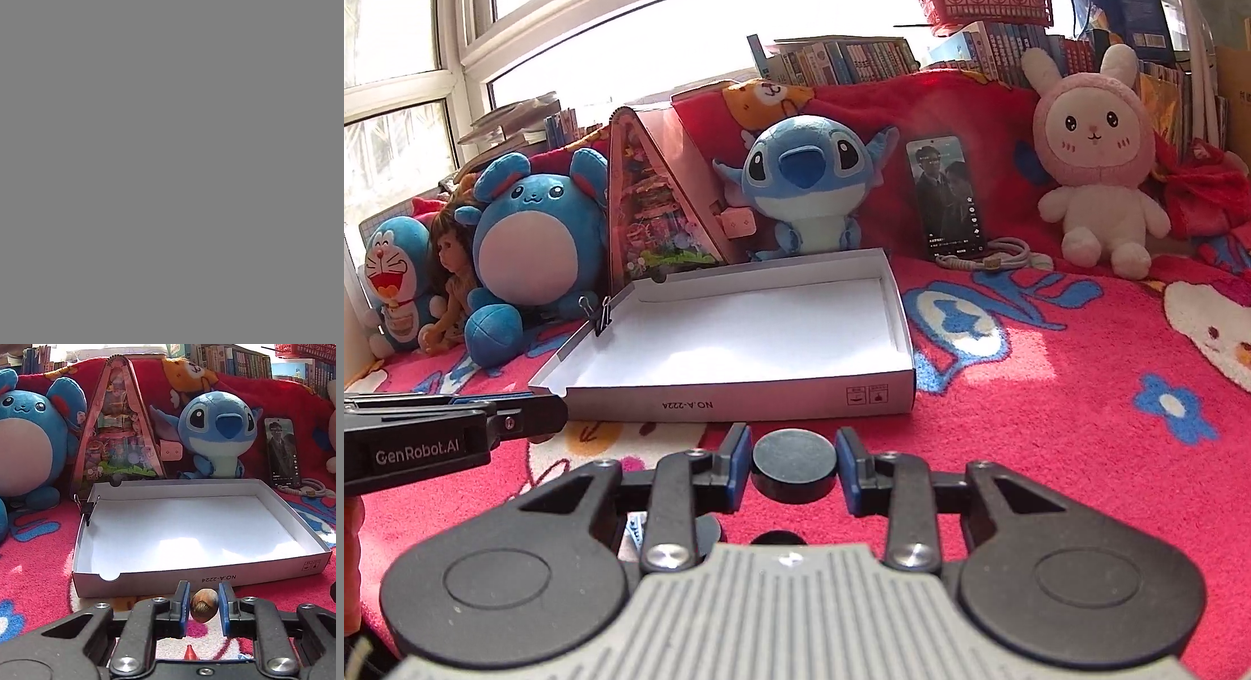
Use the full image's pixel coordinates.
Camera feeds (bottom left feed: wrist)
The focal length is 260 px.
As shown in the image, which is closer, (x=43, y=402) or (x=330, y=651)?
(x=330, y=651)

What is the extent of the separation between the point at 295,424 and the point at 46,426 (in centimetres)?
51.6

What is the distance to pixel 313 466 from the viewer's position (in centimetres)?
55.9

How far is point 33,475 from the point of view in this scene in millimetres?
382

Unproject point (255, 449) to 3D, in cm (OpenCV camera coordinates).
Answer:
(18.5, -13.7, 54.0)

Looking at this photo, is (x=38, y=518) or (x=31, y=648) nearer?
(x=31, y=648)

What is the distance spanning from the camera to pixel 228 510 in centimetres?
42.3

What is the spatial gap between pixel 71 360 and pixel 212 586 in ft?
2.183

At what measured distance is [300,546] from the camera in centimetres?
33.9

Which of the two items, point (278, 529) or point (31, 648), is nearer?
point (31, 648)

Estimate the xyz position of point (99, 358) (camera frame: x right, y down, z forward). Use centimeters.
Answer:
(-14.5, -30.5, 45.3)

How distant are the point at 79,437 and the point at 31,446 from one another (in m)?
0.094

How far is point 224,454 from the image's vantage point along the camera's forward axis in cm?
45.0

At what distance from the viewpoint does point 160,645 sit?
0.690 ft

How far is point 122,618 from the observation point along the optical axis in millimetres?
94

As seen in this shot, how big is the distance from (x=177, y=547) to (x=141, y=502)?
13.1cm

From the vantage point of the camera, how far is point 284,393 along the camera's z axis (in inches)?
20.08
